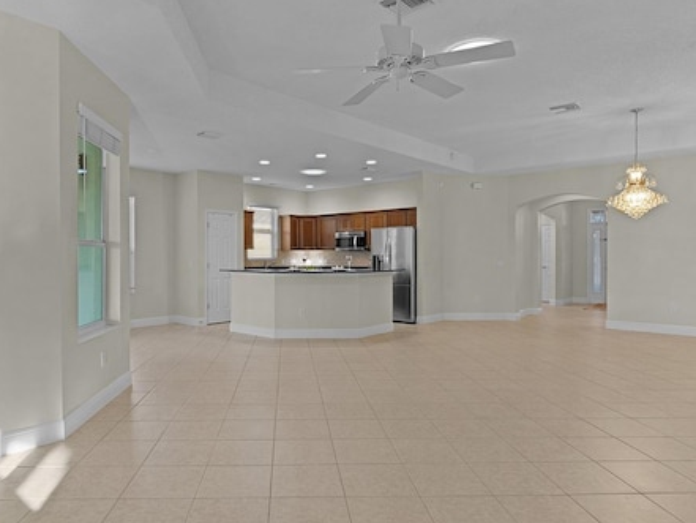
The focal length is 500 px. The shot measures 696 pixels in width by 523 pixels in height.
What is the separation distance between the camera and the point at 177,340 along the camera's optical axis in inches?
282

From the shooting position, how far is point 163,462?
2.94 m

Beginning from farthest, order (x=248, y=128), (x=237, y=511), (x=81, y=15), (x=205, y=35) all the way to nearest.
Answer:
(x=248, y=128) > (x=205, y=35) > (x=81, y=15) > (x=237, y=511)

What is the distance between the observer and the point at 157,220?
8643 mm

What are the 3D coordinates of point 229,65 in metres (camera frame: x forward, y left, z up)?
(4.67, 1.13, 1.85)

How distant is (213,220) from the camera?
8.91m

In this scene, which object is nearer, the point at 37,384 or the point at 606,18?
the point at 37,384

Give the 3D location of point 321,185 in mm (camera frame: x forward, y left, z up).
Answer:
(10930, 617, 1654)

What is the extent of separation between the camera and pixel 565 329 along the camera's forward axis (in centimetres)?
881

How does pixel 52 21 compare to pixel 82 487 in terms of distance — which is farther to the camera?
pixel 52 21

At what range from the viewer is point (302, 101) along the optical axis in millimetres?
5830

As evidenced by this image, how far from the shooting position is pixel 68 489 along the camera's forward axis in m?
2.56

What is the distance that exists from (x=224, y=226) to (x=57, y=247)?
5.96m

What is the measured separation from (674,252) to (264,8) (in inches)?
297

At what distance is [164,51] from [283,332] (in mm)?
4586

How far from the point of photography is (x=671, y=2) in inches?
150

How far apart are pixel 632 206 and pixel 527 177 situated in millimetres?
2364

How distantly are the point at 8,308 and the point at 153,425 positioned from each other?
1.30 meters

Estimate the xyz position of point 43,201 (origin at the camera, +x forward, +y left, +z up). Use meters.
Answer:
(3.11, 1.99, 0.39)

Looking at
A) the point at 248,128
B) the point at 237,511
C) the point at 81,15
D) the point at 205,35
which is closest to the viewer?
the point at 237,511

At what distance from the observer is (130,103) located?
4.79m

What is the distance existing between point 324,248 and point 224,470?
894 centimetres

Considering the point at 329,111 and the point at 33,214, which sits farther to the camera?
the point at 329,111
